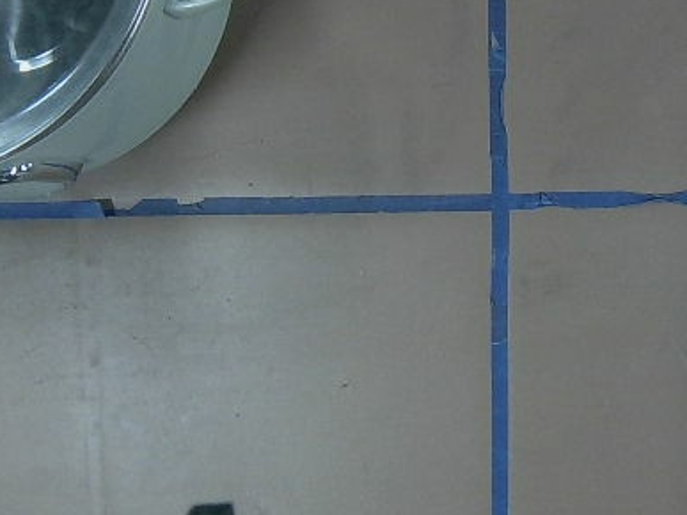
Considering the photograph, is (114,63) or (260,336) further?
(260,336)

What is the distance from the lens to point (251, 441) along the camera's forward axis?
51.0 cm

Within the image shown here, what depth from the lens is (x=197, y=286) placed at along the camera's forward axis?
19.63 inches

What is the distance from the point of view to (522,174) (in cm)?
46.9

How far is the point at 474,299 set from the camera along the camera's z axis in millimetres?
483

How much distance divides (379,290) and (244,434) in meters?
0.12

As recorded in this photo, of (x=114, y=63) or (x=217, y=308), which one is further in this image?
(x=217, y=308)

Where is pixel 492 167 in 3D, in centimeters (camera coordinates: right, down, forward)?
(8.7, -5.2, 47.0)

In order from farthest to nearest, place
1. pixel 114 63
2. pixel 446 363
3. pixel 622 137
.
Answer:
pixel 446 363 > pixel 622 137 > pixel 114 63

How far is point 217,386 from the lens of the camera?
1.662 ft

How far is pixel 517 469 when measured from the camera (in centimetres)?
49.6

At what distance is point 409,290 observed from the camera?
486 millimetres

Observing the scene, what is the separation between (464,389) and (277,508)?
13.5 cm

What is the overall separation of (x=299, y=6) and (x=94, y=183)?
0.16 m

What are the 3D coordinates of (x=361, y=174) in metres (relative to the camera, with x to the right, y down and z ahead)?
(0.010, -0.048, 0.479)

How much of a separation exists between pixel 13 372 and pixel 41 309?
0.139 feet

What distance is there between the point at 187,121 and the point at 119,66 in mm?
131

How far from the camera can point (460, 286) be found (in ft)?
1.58

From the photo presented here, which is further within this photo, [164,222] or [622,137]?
[164,222]

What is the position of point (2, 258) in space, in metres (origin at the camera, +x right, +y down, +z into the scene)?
(-0.200, 0.000, 0.508)

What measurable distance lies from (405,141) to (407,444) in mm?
183

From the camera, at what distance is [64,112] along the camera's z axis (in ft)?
1.17

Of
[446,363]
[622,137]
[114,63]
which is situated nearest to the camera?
[114,63]
